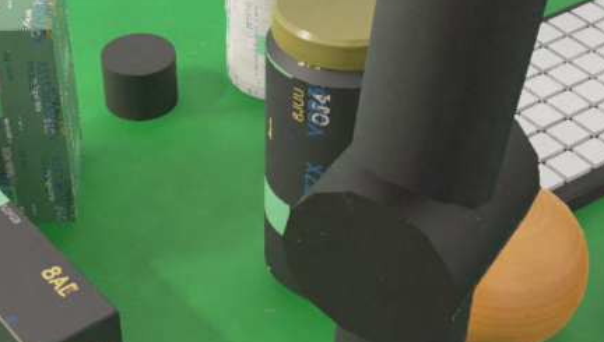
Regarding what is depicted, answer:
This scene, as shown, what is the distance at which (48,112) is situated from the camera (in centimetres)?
57.4

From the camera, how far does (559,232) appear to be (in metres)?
0.521

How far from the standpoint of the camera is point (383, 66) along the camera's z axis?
0.340 m

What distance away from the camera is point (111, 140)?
0.672 metres

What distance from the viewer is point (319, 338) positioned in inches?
22.10

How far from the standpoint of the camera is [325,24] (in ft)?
1.617

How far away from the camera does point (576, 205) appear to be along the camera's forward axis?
628 millimetres

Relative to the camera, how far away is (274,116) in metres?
0.523

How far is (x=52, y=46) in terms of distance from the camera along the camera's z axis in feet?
1.809
